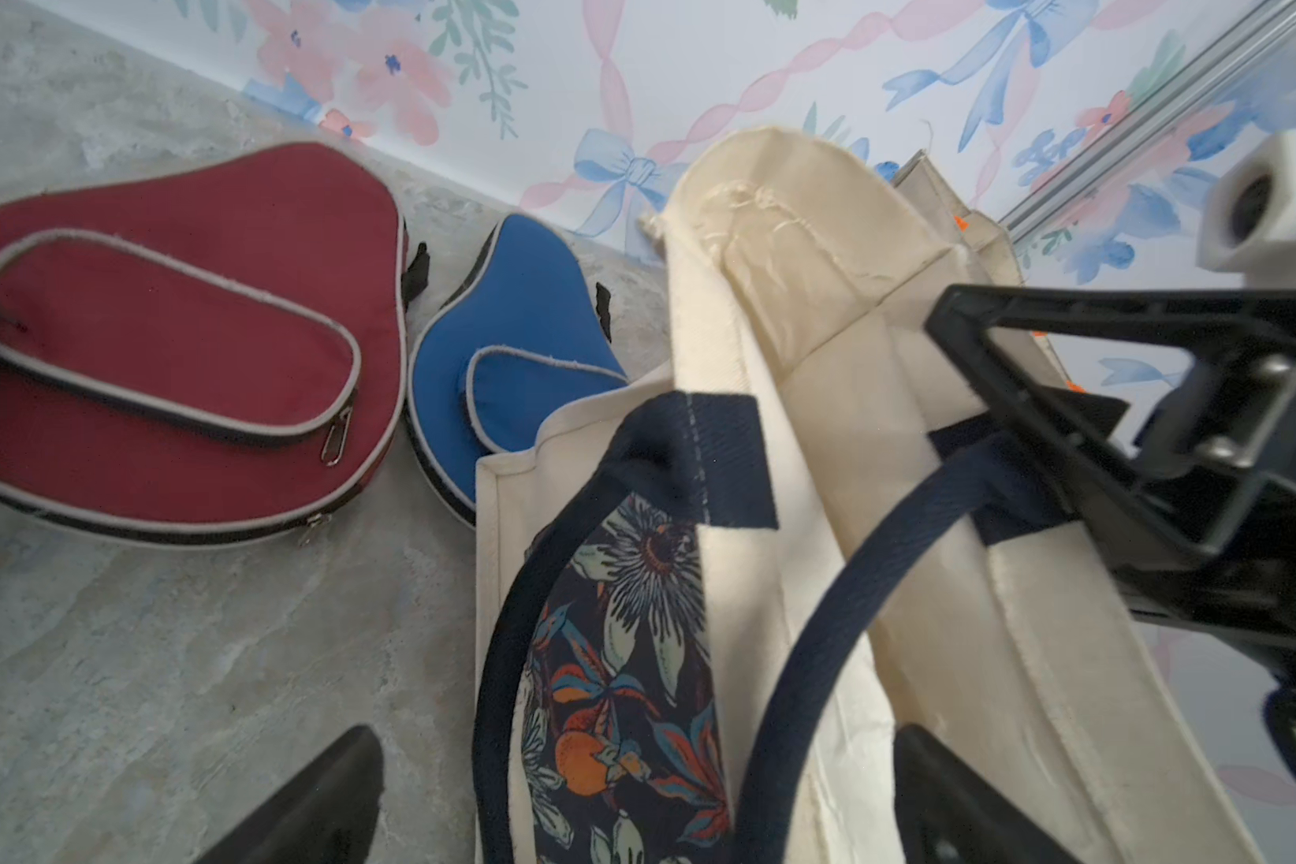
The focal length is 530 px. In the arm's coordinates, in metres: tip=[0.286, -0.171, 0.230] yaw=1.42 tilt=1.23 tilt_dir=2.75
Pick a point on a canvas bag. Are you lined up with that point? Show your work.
Canvas bag: at (816, 261)
Going straight down, the gripper lands at: (372, 843)
Error right in the picture ~ 0.058 m
Error up in the picture ~ 0.152 m
Picture right, in the arm's axes = (cos(yaw), sin(yaw)) = (cos(1.42), sin(1.42)) = (0.150, 0.989)
Picture up, in the arm's axes = (-sin(yaw), cos(yaw)) = (-0.989, 0.150)
Move = error right * picture right + error up * picture up = 0.058 * (0.150, 0.989) + 0.152 * (-0.989, 0.150) = (-0.142, 0.080) m
Goal = tip + move = (0.286, -0.171) + (-0.142, 0.080) = (0.144, -0.091) m
Length of the move = sqrt((-0.142)**2 + 0.080**2) = 0.163 m
Lined up (within 0.02 m)? 0.163 >= 0.02, so no
